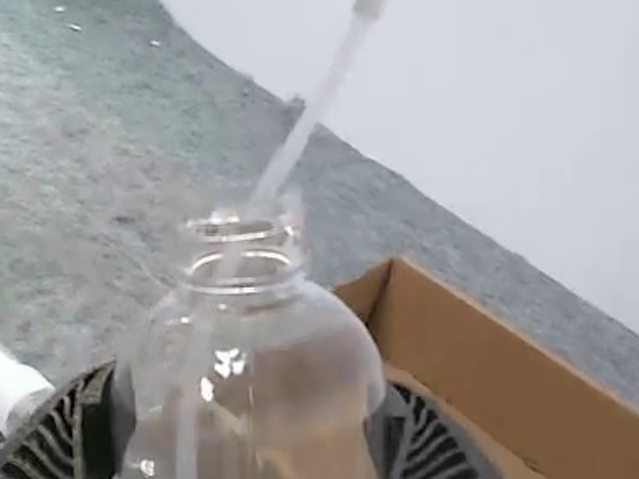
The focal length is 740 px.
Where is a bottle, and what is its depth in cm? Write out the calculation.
Pixel: (248, 390)
Endpoints: (118, 414), (375, 414)
Apparent span = 375 - 118 = 257 px
Real span ≈ 4.1 cm
Distance from the camera = focal length × real span / apparent span = 740 × 4.1 / 257 = 11.8 cm
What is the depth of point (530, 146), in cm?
49.6
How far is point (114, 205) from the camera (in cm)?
41.9
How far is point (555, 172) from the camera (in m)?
0.488
